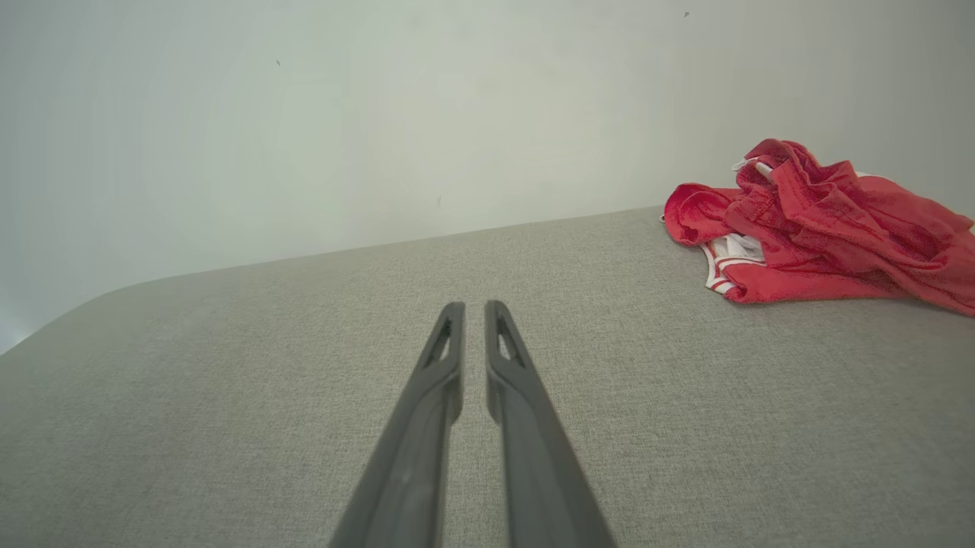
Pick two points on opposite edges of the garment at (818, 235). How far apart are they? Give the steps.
Actual size ≈ 9.7 cm
Endpoints: (815, 299), (823, 166)
Size in pixels = sqrt((823 - 815)^2 + (299 - 166)^2) = 133 px
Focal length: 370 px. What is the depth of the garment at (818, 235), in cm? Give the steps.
Depth = focal length * actual size / size in pixels = 370 * 9.7 / 133 = 27.0 cm
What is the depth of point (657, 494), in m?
0.17
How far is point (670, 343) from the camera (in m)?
0.25
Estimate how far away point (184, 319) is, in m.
0.39
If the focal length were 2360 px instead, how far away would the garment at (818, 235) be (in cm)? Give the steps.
Depth = focal length * actual size / size in pixels = 2360 * 9.7 / 133 = 172.1 cm
